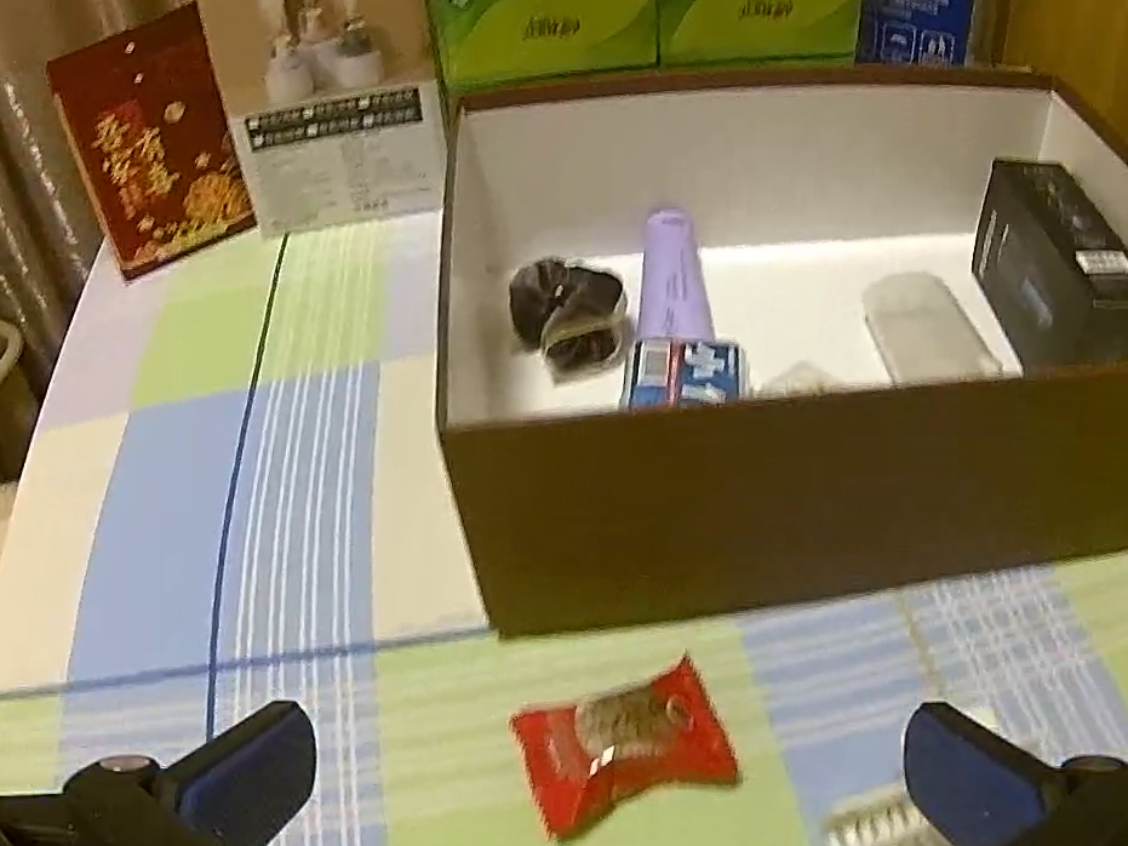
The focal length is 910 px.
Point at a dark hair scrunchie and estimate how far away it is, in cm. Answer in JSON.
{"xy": [568, 308], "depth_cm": 42.5}
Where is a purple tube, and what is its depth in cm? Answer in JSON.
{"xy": [677, 284], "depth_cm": 45.5}
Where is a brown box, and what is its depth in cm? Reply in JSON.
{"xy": [871, 496], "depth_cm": 30.8}
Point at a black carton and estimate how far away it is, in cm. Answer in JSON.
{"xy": [1065, 278], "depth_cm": 37.6}
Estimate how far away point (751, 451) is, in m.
0.283
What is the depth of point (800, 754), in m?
0.317
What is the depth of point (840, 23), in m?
0.502
